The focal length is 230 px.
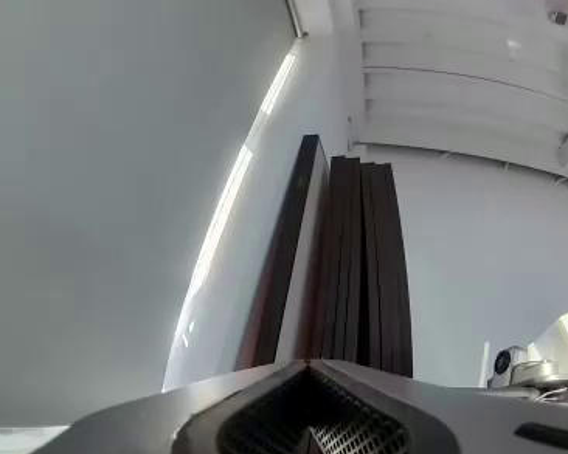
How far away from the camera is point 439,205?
149.0 centimetres

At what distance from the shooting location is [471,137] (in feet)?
4.693

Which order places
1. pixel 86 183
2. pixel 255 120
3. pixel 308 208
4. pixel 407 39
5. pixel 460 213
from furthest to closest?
pixel 460 213
pixel 407 39
pixel 255 120
pixel 308 208
pixel 86 183

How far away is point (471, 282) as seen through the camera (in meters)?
1.211

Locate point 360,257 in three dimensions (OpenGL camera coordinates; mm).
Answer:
(240, -96, -703)

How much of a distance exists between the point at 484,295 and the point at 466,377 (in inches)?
20.86

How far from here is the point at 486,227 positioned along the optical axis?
4.319 feet

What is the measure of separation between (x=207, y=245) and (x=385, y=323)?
1.939 ft

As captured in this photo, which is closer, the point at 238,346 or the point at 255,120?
the point at 238,346

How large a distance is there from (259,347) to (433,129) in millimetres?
1881

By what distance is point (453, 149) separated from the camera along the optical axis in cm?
156.6

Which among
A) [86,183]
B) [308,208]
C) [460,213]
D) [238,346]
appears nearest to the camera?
[86,183]

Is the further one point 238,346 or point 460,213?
point 460,213

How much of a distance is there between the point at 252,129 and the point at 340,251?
58.5 cm

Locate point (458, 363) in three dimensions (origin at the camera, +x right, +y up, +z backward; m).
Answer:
(1.030, -0.797, -1.036)

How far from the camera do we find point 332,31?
3.557 ft

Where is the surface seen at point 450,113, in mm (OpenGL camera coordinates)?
(1182, 846, -1387)

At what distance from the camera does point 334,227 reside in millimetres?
768

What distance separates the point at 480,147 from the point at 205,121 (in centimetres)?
193.3

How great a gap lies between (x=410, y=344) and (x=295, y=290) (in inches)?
14.24

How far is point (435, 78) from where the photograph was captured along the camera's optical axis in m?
1.256

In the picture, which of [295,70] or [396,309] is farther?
[295,70]

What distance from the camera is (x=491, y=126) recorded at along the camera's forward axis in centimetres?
129.4
